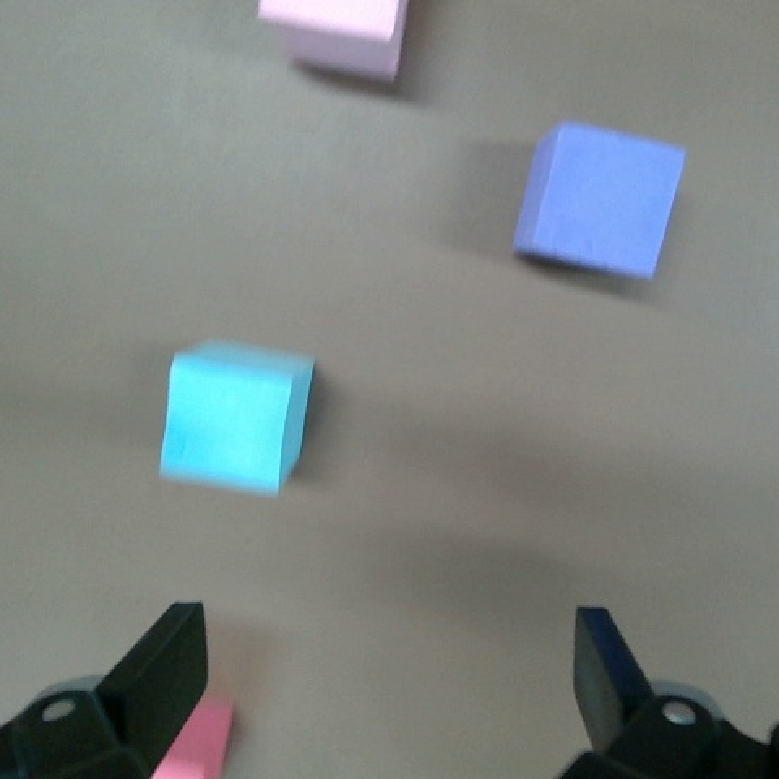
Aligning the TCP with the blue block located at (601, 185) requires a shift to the right.
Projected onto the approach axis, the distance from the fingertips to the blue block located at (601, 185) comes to 15 centimeters.
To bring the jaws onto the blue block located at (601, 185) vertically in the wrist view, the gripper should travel 14 centimeters up.
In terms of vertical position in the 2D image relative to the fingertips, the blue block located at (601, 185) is further up.
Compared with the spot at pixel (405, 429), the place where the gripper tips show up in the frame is lower.
